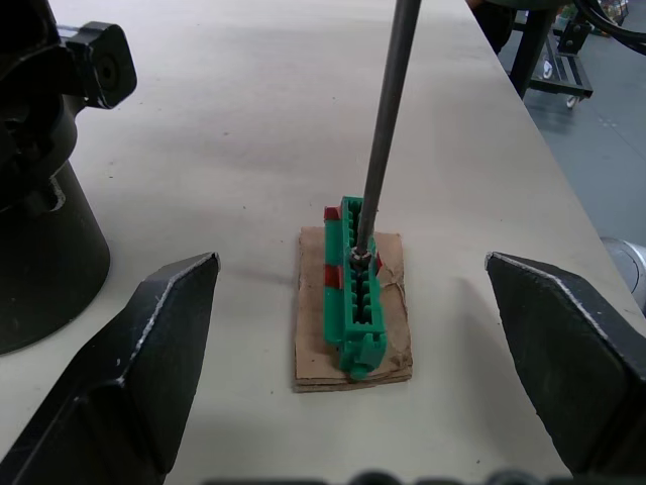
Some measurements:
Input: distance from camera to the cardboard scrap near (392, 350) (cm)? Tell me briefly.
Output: Depth: 9.2 centimetres.
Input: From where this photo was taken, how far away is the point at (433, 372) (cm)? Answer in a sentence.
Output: The depth is 9.3 centimetres.
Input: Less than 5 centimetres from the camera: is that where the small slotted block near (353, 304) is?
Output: no
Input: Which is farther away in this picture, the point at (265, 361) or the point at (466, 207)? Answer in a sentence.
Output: I'd go with the point at (466, 207).
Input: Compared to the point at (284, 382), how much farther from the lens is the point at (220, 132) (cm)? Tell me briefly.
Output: 6.5 centimetres behind.
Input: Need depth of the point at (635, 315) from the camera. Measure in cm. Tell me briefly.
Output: Around 10.2 centimetres.
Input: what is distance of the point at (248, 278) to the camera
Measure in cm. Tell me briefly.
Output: 10.8 centimetres, roughly.
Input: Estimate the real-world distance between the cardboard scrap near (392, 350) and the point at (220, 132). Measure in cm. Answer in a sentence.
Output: The distance is about 10.8 centimetres.
